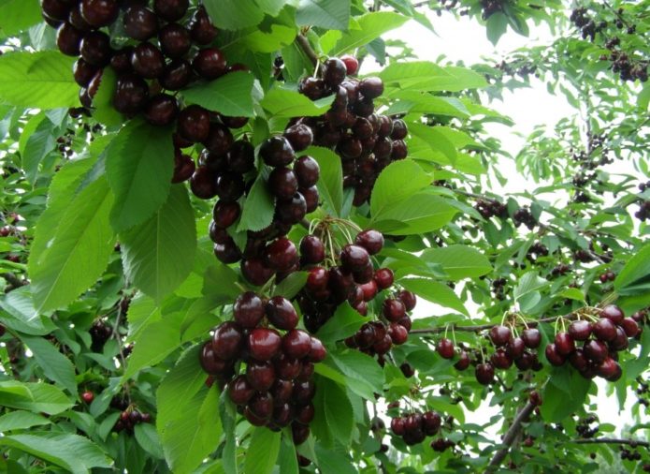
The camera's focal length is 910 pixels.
How far into the scene is the surface at <153, 63>, counting from the camera? -> 59.0cm
Quick one: depth of the surface at <424, 68>? -> 80.6cm
Tell me if the cherry at pixel <202, 27> is nearer to the camera than 92cm. -> Yes
How much distance separates the camera from the bunch of cherries at pixel <267, 362>? -> 66.2cm
What distance is there between the cherry at pixel <202, 27> and the bunch of cherries at pixel <267, 362>? -> 24.1cm
